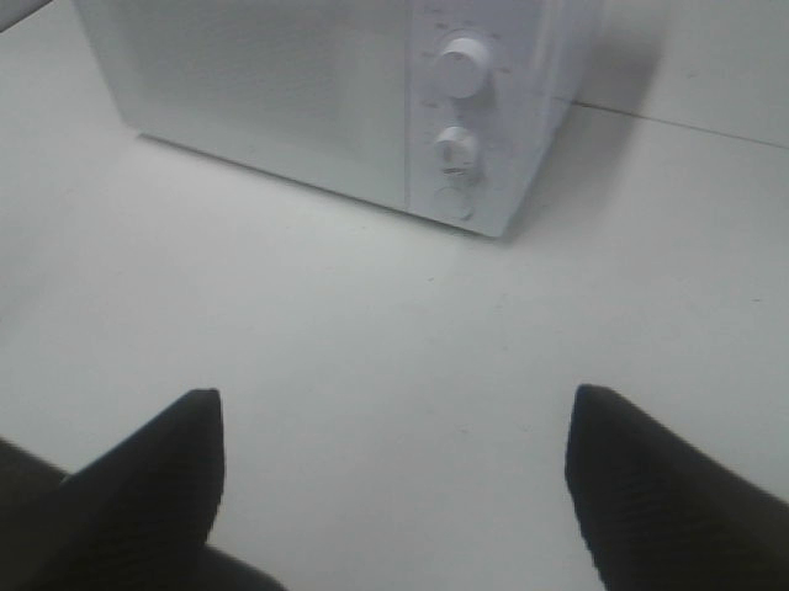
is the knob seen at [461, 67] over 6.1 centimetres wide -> no
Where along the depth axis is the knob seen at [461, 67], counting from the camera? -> 42.3 centimetres
